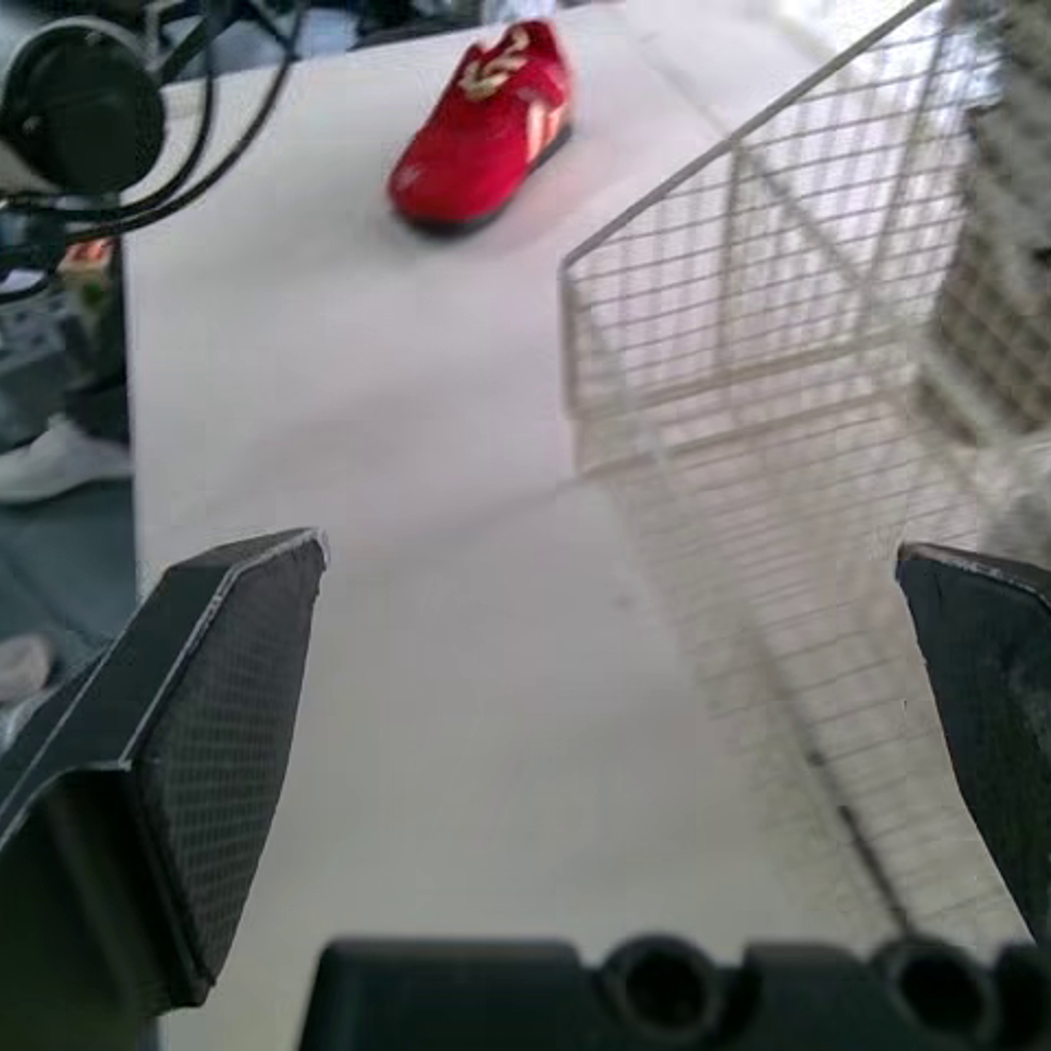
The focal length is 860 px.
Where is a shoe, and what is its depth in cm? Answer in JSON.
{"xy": [500, 119], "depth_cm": 50.1}
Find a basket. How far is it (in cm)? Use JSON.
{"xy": [782, 377], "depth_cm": 41.5}
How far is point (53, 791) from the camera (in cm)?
5.7
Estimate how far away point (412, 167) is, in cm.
49.2
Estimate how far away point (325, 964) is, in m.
0.048
